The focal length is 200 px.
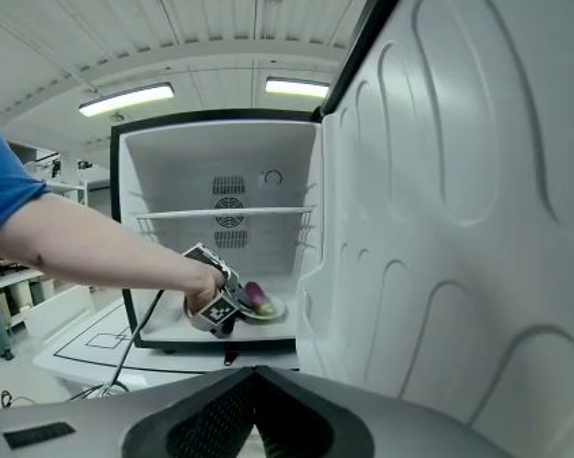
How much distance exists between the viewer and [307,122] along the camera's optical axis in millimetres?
353

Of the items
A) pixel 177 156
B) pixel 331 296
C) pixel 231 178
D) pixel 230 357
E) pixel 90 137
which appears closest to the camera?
pixel 331 296

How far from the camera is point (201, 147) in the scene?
40.0cm

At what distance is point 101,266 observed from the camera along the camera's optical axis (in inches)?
6.45

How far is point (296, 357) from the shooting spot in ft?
1.20

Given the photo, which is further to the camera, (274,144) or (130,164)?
(274,144)

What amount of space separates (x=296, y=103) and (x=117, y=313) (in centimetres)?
337.6

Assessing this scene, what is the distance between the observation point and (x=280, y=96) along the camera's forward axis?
2761mm

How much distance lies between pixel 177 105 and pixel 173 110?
16.7 centimetres

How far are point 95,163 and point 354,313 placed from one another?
15.640 ft

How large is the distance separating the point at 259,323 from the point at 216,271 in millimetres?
162

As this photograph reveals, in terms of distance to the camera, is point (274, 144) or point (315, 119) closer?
point (315, 119)

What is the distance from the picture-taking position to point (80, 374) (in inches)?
8.51

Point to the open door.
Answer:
(498,195)

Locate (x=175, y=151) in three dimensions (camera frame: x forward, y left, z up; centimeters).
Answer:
(39.0, 22.6, 17.2)

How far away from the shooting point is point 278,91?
6.971 ft

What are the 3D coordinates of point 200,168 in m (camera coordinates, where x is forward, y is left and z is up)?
(0.491, 0.214, 0.159)

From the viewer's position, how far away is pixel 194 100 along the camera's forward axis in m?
2.55
